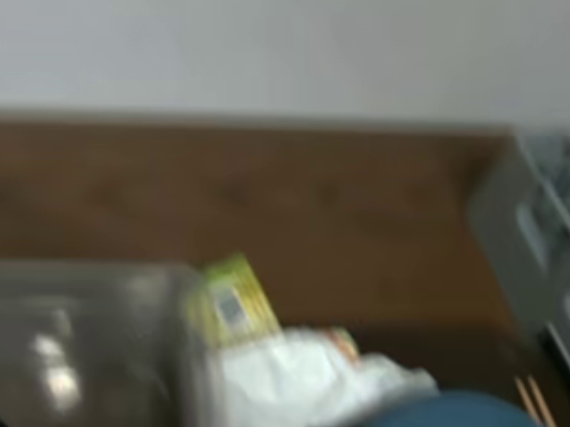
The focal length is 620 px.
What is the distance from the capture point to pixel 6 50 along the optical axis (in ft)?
1.734

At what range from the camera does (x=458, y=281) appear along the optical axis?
0.554m

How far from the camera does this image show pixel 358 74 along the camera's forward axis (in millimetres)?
628

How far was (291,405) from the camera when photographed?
0.403 m

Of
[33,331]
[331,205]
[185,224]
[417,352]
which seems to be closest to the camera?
[33,331]

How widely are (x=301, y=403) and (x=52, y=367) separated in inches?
6.61

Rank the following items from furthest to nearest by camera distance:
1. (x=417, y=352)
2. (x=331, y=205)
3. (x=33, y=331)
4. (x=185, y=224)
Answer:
(x=331, y=205), (x=185, y=224), (x=417, y=352), (x=33, y=331)

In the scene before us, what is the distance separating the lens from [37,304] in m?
0.373

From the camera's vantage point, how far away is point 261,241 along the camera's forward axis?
1.753 feet

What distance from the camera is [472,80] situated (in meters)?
0.670

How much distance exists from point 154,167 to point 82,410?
0.235 m

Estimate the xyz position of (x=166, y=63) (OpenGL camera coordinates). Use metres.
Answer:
(-0.107, 0.136, -0.571)

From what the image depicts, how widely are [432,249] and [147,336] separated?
28.5 centimetres

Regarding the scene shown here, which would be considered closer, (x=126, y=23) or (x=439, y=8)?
(x=126, y=23)

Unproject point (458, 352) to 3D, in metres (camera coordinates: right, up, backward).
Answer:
(0.143, -0.114, -0.498)

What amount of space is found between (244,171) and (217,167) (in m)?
0.025

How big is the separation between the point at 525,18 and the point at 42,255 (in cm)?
50.6

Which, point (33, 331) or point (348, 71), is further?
point (348, 71)

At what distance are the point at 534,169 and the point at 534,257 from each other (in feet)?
0.248

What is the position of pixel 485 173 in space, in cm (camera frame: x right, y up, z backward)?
(22.0, 4.3, -66.9)

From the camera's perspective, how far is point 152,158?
57.2 cm

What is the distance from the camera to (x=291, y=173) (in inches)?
23.62

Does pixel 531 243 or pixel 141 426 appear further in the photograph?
pixel 531 243
